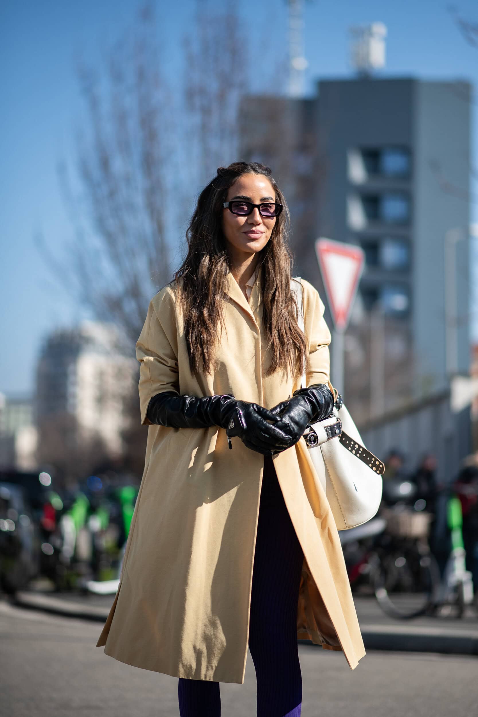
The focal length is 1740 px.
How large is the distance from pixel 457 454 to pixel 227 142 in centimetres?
1045

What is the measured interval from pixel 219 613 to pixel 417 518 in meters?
10.5

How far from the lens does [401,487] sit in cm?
1620

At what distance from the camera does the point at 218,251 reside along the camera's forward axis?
5355 mm

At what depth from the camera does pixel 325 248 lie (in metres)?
14.2

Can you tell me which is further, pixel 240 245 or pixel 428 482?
pixel 428 482

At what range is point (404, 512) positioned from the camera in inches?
607

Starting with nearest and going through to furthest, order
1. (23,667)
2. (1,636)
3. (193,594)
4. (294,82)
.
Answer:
(193,594) → (23,667) → (1,636) → (294,82)

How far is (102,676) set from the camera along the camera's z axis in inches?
391

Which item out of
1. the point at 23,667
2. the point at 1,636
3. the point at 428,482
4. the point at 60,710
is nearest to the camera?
the point at 60,710

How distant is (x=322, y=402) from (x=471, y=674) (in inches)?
210

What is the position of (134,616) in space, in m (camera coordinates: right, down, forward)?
(-0.30, 0.73, 4.94)

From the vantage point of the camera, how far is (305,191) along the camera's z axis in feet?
127

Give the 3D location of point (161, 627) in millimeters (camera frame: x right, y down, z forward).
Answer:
(-217, 750, 4846)

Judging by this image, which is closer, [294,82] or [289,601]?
[289,601]

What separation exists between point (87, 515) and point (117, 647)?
53.7ft

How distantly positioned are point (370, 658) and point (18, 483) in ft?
36.6

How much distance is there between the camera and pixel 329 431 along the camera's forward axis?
5.26m

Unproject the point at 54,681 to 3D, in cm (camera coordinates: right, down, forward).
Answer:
(-101, 177, 953)

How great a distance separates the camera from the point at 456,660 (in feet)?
36.2

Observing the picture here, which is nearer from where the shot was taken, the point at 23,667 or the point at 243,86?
the point at 23,667

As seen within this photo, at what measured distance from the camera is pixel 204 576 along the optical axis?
4.83 metres

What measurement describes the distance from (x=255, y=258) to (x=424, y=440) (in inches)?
1130
